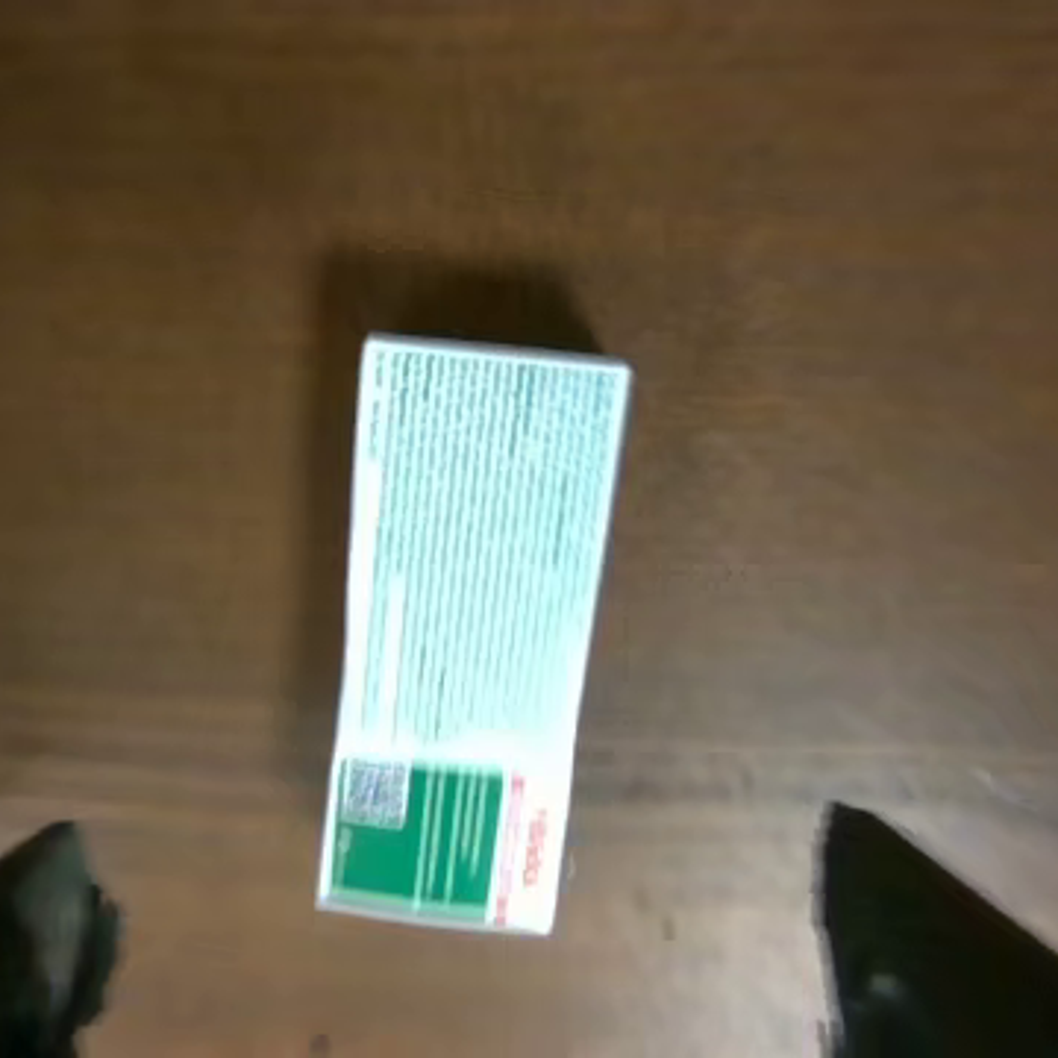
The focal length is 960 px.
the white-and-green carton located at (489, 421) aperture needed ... 48 millimeters
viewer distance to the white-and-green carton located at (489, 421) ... 184 millimeters
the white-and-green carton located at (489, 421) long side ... 122 millimeters
